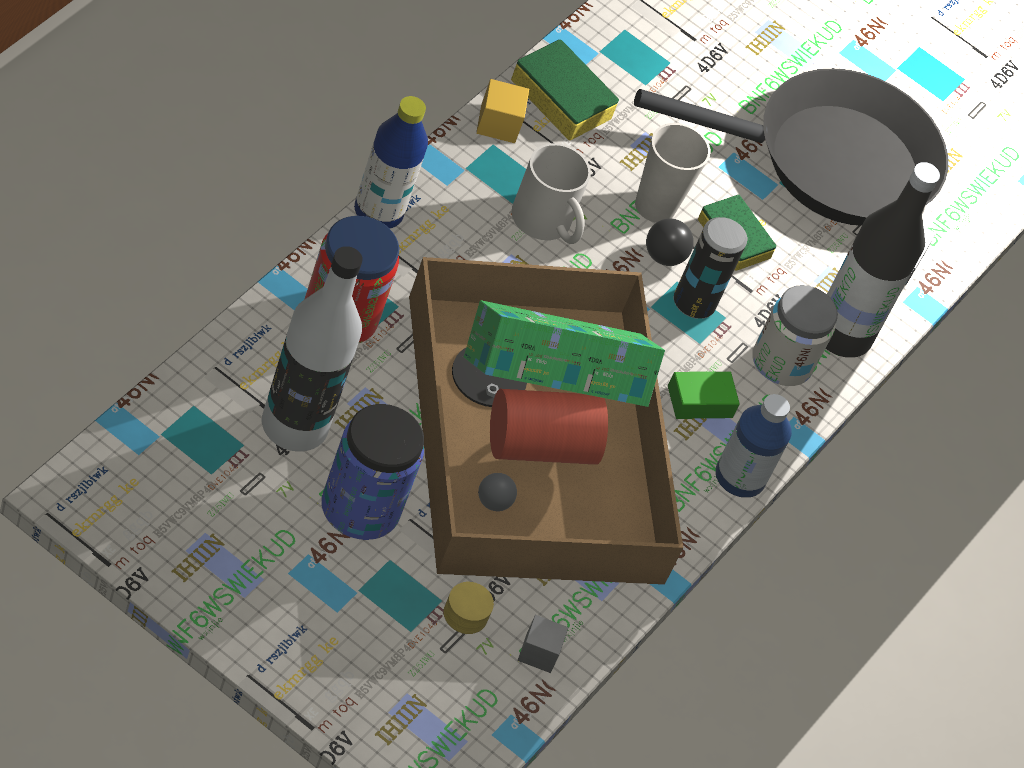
What's the distance from my viewpoint to the cube at (543, 643) (feet)?
Answer: 11.6
Please identify which of pixel (823, 14) and the bottle at (315, 360) is nearest the camera.
Answer: bottle at (315, 360)
Calculate the distance from the cube at (543, 643) to pixel (679, 617). Give it in feet.
Answer: 3.3
Between pixel (532, 451) and pixel (679, 617), which is nearer the lens?
Answer: pixel (532, 451)
How far from pixel (452, 563) is the ball at (669, 242) (feet)?
Answer: 1.8
